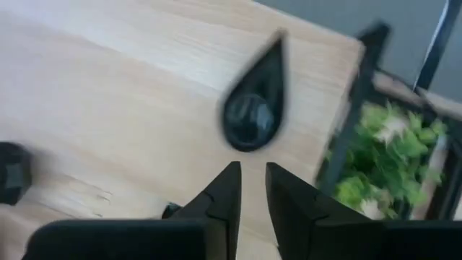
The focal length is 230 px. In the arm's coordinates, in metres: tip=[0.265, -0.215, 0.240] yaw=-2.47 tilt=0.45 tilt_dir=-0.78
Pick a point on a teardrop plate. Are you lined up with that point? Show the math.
Teardrop plate: pixel (252, 108)
Where the gripper would land: (249, 162)
Error right in the picture ~ 0.002 m
Error up in the picture ~ 0.042 m
Picture right, in the arm's axes = (cos(yaw), sin(yaw)) = (cos(-2.47), sin(-2.47)) = (-0.783, -0.622)
Picture up, in the arm's axes = (-sin(yaw), cos(yaw)) = (0.622, -0.783)
Move = error right * picture right + error up * picture up = 0.002 * (-0.783, -0.622) + 0.042 * (0.622, -0.783) = (0.025, -0.034) m
Goal = tip + move = (0.265, -0.215) + (0.025, -0.034) = (0.290, -0.249) m
Length of the move = sqrt(0.025**2 + (-0.034)**2) = 0.042 m
Lined up (within 0.02 m)? 0.042 >= 0.02, so no
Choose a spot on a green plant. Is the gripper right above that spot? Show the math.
Green plant: pixel (379, 162)
Where the gripper would land: (249, 162)
Error right in the picture ~ 0.121 m
Error up in the picture ~ 0.000 m
Picture right, in the arm's axes = (cos(yaw), sin(yaw)) = (cos(-2.47), sin(-2.47)) = (-0.783, -0.622)
Picture up, in the arm's axes = (-sin(yaw), cos(yaw)) = (0.622, -0.783)
Move = error right * picture right + error up * picture up = 0.121 * (-0.783, -0.622) + 0.000 * (0.622, -0.783) = (-0.095, -0.075) m
Goal = tip + move = (0.265, -0.215) + (-0.095, -0.075) = (0.170, -0.290) m
Length of the move = sqrt((-0.095)**2 + (-0.075)**2) = 0.121 m
Lined up (within 0.02 m)? 0.121 >= 0.02, so no
